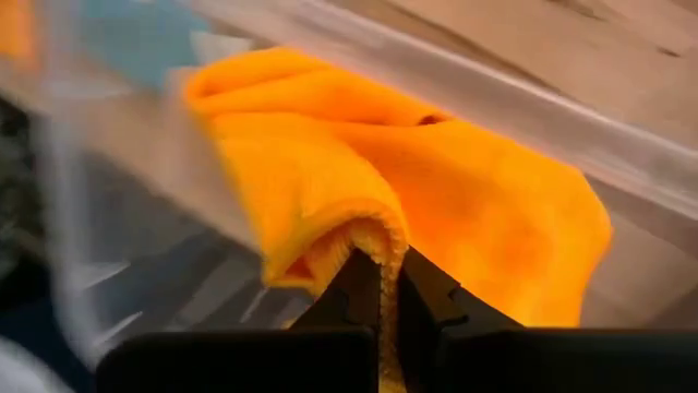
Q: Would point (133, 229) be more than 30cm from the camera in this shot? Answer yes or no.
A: Yes
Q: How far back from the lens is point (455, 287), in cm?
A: About 7.4cm.
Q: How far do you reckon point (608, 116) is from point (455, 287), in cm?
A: 18.6cm
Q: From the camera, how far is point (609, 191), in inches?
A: 8.4in.
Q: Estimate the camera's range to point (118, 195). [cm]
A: 35.1cm.
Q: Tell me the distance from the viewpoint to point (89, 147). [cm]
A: Approximately 33.5cm.
